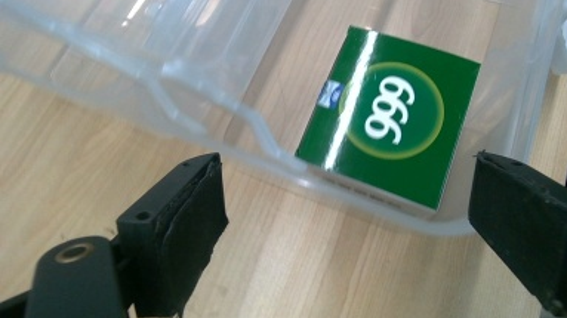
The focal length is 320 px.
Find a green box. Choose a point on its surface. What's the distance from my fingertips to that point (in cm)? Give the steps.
Where the fingertips would meet: at (341, 173), depth ≈ 11.4 cm
Green box: at (382, 133), depth ≈ 16.4 cm
Forward = object depth - fingertip depth = 16.4 - 11.4 = 5.0 cm
Right of the fingertips ≈ 2.5 cm
Down from the fingertips ≈ -1.7 cm
Total distance = √(forward² + right² + down²) = √(5.0² + 2.5² + (-1.7)²) = 5.8 cm
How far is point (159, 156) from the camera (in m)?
0.26
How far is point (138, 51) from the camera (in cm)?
29.7
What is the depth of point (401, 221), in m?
0.23
